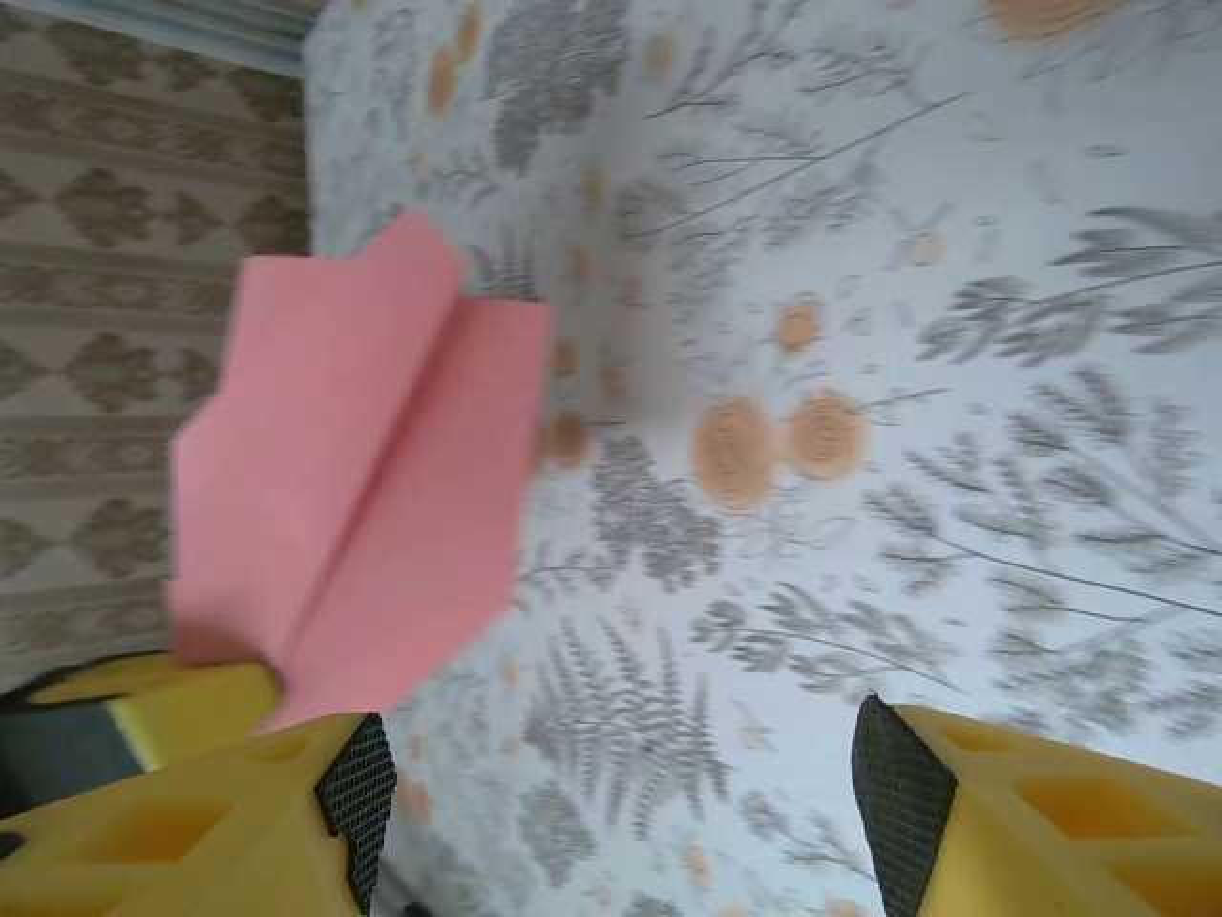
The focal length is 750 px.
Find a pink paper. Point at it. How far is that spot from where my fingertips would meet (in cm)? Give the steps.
Where the fingertips would meet: at (626, 742), depth ≈ 9.3 cm
Pink paper: at (354, 463), depth ≈ 21.7 cm
Ahead = object depth − fingertip depth = 21.7 − 9.3 = 12.4 cm
Right of the fingertips ≈ -7.8 cm
Down from the fingertips ≈ -3.4 cm
Straight-line distance = √(ahead² + right² + down²) = √(12.4² + (-7.8)² + (-3.4)²) = 15.0 cm
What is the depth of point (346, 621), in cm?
22.5
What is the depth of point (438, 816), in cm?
50.7
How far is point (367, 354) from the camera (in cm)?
21.6
